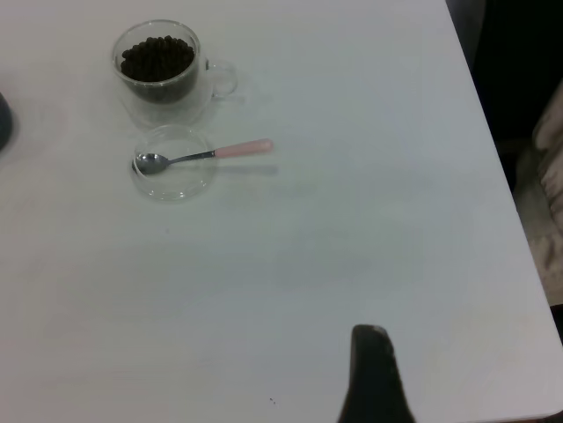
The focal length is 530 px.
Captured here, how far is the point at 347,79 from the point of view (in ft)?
1.989

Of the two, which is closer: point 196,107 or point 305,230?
point 305,230

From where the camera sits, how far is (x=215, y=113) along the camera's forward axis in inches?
23.11

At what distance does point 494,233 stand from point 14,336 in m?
0.447

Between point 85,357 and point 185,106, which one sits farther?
point 185,106

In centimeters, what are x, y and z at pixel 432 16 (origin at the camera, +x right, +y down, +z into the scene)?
(18.7, -24.1, 65.0)

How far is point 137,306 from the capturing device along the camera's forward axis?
19.07 inches

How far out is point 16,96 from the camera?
0.602 meters

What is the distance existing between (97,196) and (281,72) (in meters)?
0.247

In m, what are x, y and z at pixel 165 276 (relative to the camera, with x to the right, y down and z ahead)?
(-0.103, 0.056, 0.497)

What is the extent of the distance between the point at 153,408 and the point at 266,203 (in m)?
0.213

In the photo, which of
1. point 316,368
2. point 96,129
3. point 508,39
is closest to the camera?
point 316,368

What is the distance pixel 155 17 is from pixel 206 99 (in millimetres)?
146

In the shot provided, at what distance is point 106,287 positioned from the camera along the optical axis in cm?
49.3

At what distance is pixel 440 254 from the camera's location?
0.503 meters

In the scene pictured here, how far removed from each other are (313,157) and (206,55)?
18.7 cm

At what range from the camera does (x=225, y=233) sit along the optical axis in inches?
20.36

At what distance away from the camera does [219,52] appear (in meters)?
0.629

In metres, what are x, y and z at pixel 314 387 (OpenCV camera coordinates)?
(0.031, 0.143, 0.448)

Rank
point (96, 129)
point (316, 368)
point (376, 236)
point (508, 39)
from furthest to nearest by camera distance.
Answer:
point (508, 39), point (96, 129), point (376, 236), point (316, 368)

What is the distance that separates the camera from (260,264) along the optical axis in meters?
0.501

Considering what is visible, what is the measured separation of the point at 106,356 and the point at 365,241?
0.836ft

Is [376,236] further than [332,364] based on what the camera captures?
Yes
